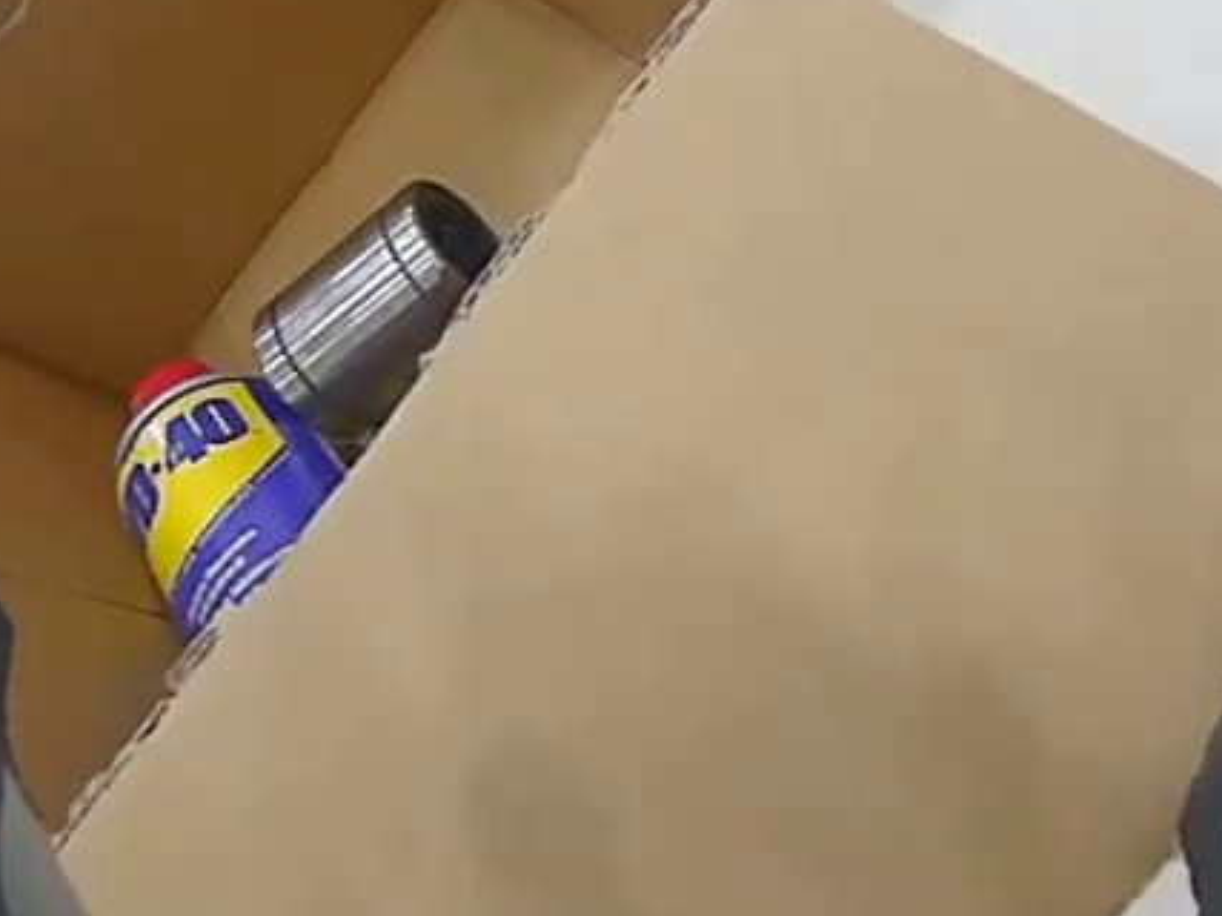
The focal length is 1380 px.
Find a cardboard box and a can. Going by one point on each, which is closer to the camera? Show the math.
Cardboard box: pixel (731, 694), depth ≈ 16.2 cm
Can: pixel (221, 473), depth ≈ 38.9 cm
Compare the depths: 16.2 < 38.9
Closer: cardboard box
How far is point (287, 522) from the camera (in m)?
0.38
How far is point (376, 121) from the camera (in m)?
0.51
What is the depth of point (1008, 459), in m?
0.15
